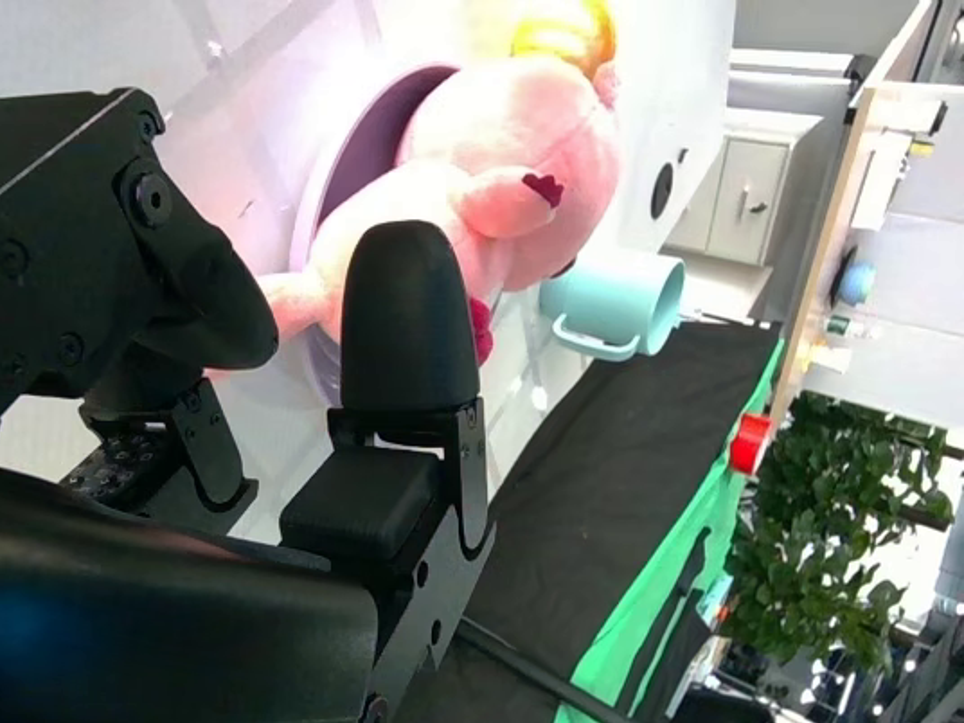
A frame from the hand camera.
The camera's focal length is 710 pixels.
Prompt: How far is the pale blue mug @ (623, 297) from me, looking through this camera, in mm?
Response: about 523 millimeters

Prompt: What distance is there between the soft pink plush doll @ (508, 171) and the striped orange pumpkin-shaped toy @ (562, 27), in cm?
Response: about 19.5 centimeters

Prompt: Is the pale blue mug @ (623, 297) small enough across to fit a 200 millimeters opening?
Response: yes

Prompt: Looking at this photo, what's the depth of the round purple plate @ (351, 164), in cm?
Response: about 34.3 centimeters

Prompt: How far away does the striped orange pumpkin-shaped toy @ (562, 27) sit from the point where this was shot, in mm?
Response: about 403 millimeters

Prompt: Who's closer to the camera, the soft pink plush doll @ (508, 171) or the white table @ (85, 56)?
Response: the white table

